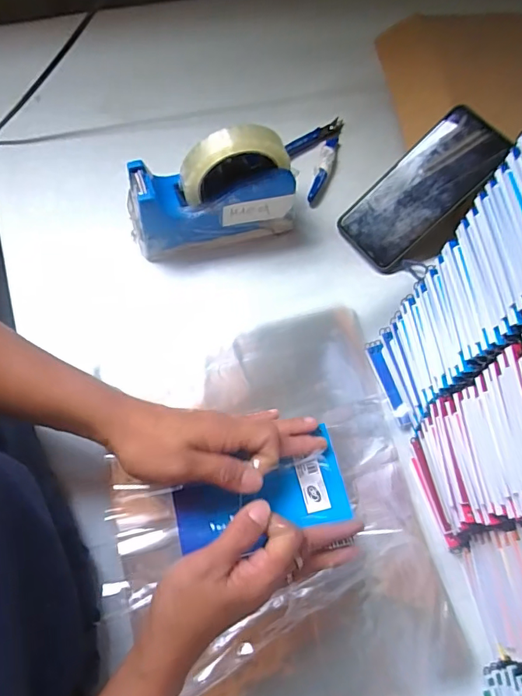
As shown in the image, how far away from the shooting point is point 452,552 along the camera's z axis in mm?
406

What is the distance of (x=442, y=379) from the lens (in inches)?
14.71

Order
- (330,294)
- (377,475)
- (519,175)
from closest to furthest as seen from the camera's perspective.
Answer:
(519,175), (377,475), (330,294)

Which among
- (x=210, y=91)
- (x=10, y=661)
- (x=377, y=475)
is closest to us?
(x=10, y=661)

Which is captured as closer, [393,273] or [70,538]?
[70,538]

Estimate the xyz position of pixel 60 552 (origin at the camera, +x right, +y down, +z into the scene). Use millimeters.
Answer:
(-131, 134, 303)

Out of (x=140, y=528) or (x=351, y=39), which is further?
(x=351, y=39)

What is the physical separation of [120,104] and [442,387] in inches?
18.65

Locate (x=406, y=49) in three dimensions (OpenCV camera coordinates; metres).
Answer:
(0.168, -0.344, 0.535)

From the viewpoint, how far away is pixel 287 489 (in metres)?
0.359

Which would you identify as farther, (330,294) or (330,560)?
(330,294)

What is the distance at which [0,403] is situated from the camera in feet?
1.005

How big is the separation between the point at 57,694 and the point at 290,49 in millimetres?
663

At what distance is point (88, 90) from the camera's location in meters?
0.547

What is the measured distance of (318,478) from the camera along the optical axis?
14.26 inches

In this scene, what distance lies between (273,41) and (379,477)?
531 mm

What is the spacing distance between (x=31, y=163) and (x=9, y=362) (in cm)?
31.7

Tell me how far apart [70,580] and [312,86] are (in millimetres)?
575

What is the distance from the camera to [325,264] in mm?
494

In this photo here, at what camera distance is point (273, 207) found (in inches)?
18.13

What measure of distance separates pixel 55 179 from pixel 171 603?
453 millimetres

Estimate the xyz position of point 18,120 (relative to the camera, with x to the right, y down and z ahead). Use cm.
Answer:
(-27.4, -25.7, 52.3)

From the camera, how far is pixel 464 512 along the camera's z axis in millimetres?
352
